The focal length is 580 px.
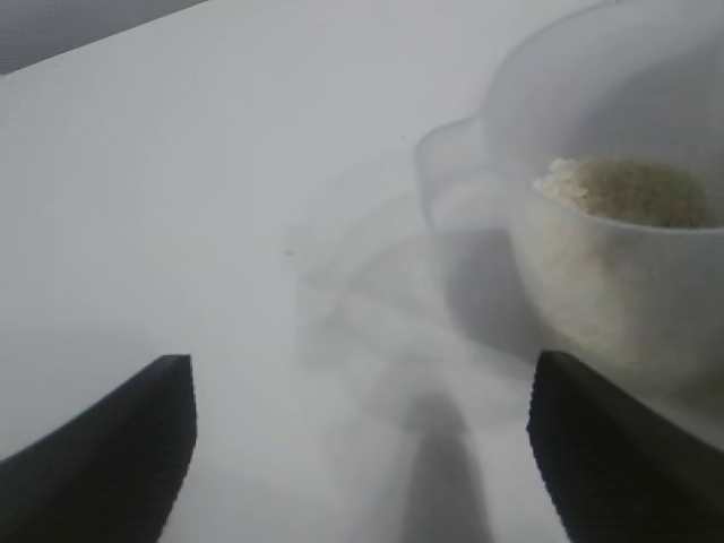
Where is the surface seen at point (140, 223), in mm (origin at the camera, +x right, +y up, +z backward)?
(-100, 15, -258)

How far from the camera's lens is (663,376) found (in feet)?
0.48

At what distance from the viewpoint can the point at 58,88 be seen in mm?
352

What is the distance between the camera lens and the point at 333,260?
0.698 ft

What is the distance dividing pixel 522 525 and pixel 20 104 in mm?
358

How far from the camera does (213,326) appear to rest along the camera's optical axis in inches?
8.26

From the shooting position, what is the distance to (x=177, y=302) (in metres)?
0.22

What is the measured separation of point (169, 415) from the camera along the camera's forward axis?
0.11m

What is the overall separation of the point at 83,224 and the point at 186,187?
5.1 cm

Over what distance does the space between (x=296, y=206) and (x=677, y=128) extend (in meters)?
0.14

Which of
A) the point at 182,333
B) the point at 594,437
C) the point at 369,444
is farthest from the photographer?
the point at 182,333

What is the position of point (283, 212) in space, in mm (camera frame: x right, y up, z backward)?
(-35, 18, -237)

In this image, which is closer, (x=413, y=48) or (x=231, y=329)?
(x=231, y=329)

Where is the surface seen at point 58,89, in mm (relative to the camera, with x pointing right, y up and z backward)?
(-185, 99, -351)

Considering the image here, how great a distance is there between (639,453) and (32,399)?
0.21 metres

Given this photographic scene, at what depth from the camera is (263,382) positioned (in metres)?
0.19

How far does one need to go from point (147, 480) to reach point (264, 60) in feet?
0.84

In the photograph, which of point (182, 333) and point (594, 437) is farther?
point (182, 333)

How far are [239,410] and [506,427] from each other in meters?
0.08

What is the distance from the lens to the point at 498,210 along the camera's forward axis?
0.21m

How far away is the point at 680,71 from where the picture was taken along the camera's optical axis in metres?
0.22

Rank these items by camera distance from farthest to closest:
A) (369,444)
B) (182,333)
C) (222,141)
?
1. (222,141)
2. (182,333)
3. (369,444)

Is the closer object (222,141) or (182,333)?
(182,333)
